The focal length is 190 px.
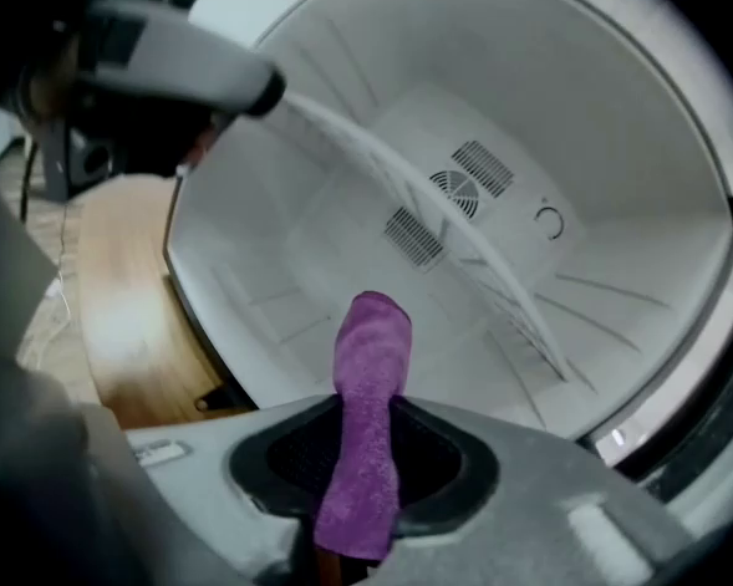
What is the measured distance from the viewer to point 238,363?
0.522 feet

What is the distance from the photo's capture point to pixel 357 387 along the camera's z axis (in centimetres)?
9.8

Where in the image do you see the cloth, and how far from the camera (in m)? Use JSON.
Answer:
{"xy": [373, 353], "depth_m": 0.107}

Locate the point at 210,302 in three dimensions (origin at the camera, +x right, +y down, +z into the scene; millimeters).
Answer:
(-175, 10, 177)

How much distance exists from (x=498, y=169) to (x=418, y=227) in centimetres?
14.5

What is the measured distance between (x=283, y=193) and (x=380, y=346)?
0.934 feet

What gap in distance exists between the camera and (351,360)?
107 mm

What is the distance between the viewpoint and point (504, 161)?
19.8cm

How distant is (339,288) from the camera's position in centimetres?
32.9

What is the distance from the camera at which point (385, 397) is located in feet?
0.313

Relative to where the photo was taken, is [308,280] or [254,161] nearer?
[254,161]

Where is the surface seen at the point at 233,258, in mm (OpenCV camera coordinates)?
(-195, -52, 241)

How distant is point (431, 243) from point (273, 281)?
24.8cm

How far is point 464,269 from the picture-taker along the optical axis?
0.817 feet

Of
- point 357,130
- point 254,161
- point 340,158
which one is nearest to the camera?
point 357,130

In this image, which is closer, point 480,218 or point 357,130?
point 357,130

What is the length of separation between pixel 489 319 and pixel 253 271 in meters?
0.360

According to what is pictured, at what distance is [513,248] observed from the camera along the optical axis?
21.8 cm
